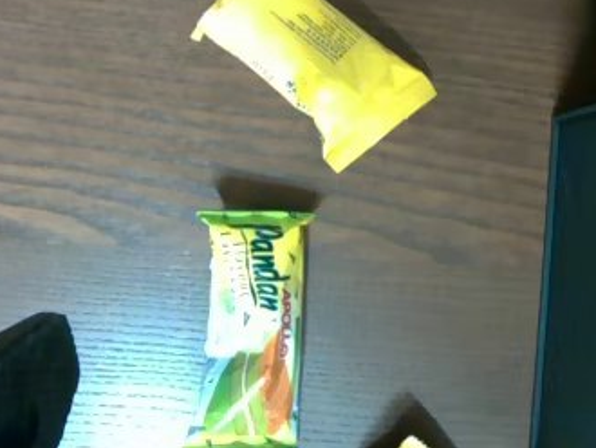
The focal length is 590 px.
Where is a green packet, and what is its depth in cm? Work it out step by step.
Location: (246, 427)
Endpoints: (209, 335), (301, 342)
Span in pixels = sqrt((301 - 209)**2 + (342 - 335)**2) = 92 px
True span ~ 4.6 cm
Distance = focal length * true span / span in pixels = 590 * 4.6 / 92 = 29.5 cm
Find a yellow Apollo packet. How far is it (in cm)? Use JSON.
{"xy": [349, 84], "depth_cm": 27.6}
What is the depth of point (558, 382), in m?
0.286
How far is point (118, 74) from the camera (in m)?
0.298
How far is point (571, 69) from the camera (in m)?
0.319
